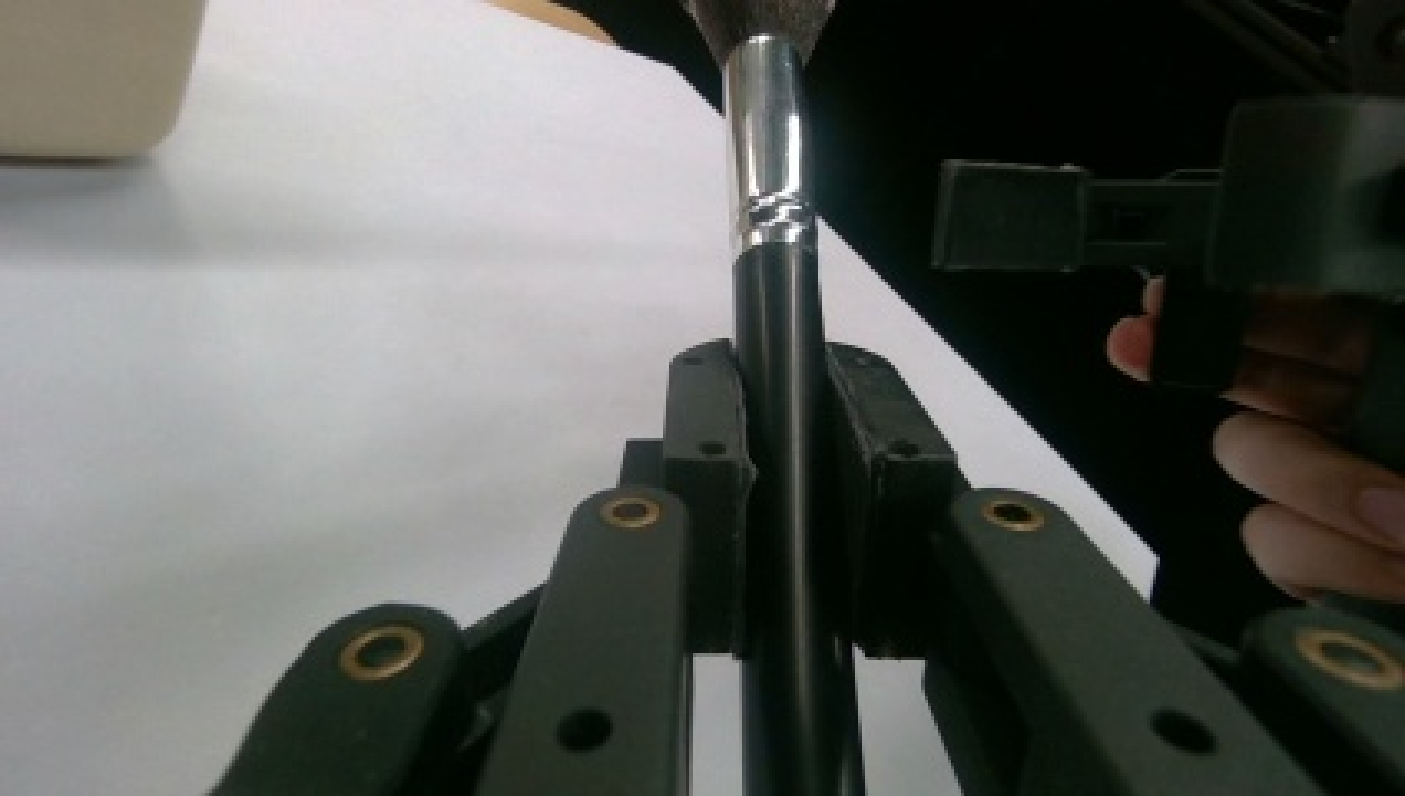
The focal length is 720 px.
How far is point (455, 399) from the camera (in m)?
0.196
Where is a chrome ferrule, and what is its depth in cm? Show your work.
Location: (767, 127)
Edges: (731, 146), (807, 142)
Size in pixels = sqrt((807 - 731)^2 + (146 - 142)^2) = 76 px
Real size: about 1.1 cm
Distance from the camera = focal length * real size / size in pixels = 720 * 1.1 / 76 = 10.4 cm
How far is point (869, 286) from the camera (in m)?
0.473
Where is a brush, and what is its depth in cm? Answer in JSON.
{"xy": [803, 757], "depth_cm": 7.6}
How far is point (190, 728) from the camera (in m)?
0.114
